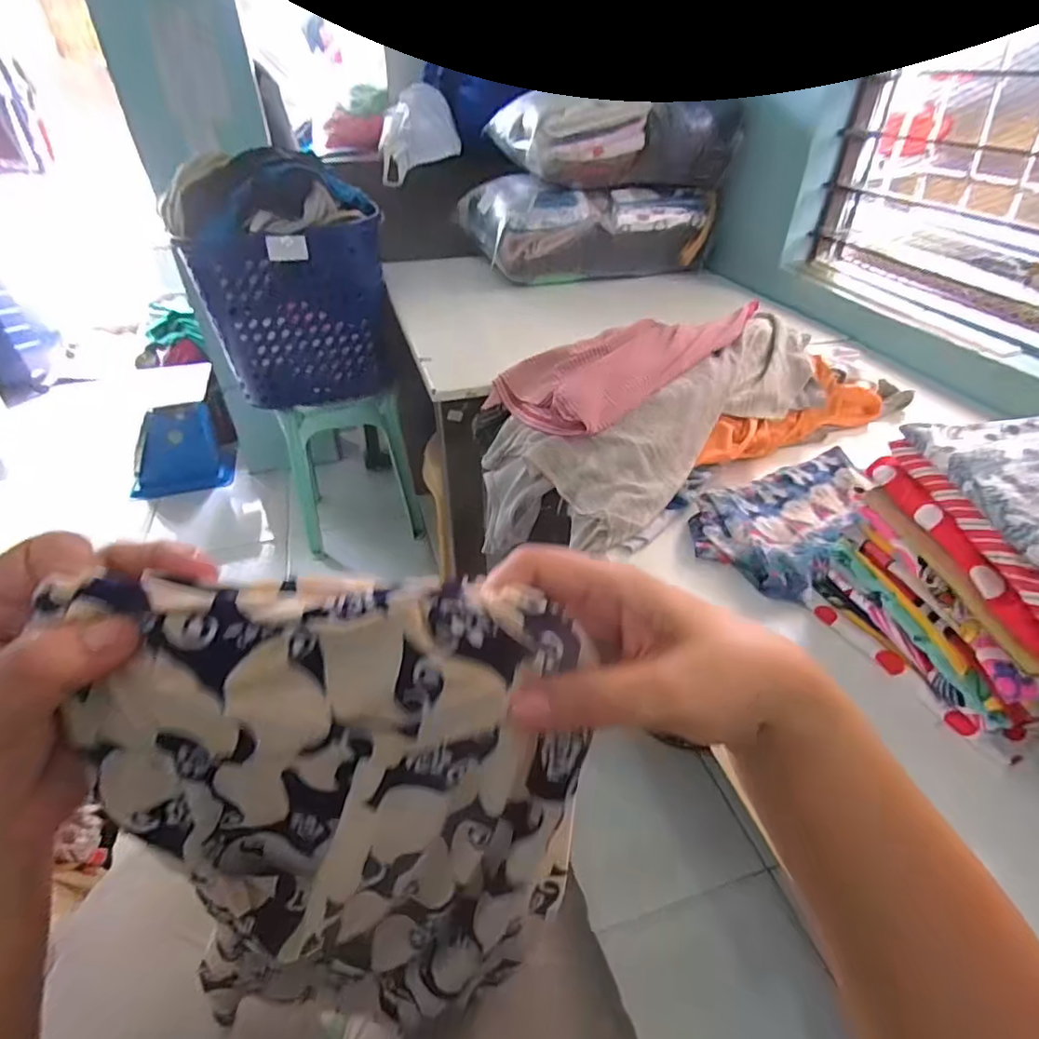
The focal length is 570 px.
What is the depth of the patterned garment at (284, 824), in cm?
26.4
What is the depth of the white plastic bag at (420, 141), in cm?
145.2
